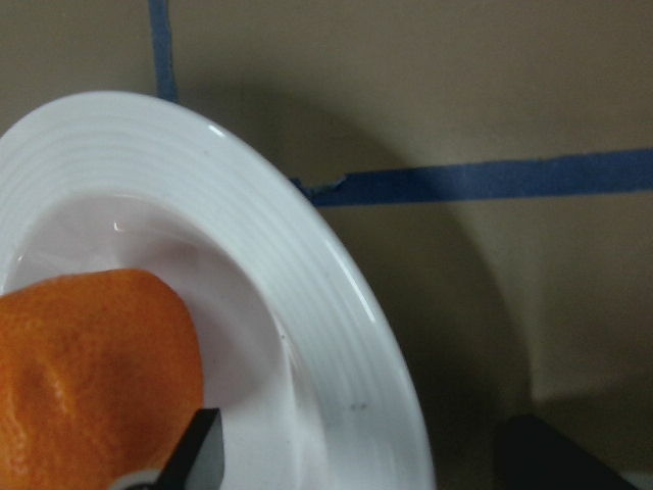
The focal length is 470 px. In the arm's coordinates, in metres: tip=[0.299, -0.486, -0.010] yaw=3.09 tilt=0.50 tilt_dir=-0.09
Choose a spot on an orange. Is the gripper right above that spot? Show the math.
Orange: pixel (100, 366)
Where the gripper would land: (363, 415)
Gap right in the picture ≈ -0.052 m
Gap up in the picture ≈ 0.028 m
Picture right, in the arm's axes = (cos(yaw), sin(yaw)) = (cos(3.09), sin(3.09)) = (-0.999, 0.052)
Picture up, in the arm's axes = (-sin(yaw), cos(yaw)) = (-0.052, -0.999)
Move = gap right × picture right + gap up × picture up = -0.052 × (-0.999, 0.052) + 0.028 × (-0.052, -0.999) = (0.050, -0.031) m
Goal = tip + move = (0.299, -0.486) + (0.050, -0.031) = (0.349, -0.517) m
Length of the move = √(0.050² + (-0.031)²) = 0.059 m
Lined up (within 0.02 m)? 0.059 ≥ 0.02, so no
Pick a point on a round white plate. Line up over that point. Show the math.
Round white plate: pixel (116, 179)
Where the gripper would land: (363, 415)
Gap right in the picture ≈ -0.068 m
Gap up in the picture ≈ 0.081 m
Picture right, in the arm's axes = (cos(yaw), sin(yaw)) = (cos(3.09), sin(3.09)) = (-0.999, 0.052)
Picture up, in the arm's axes = (-sin(yaw), cos(yaw)) = (-0.052, -0.999)
Move = gap right × picture right + gap up × picture up = -0.068 × (-0.999, 0.052) + 0.081 × (-0.052, -0.999) = (0.064, -0.084) m
Goal = tip + move = (0.299, -0.486) + (0.064, -0.084) = (0.363, -0.570) m
Length of the move = √(0.064² + (-0.084)²) = 0.106 m
Lined up to begin with (within 0.02 m)? 0.106 ≥ 0.02, so no
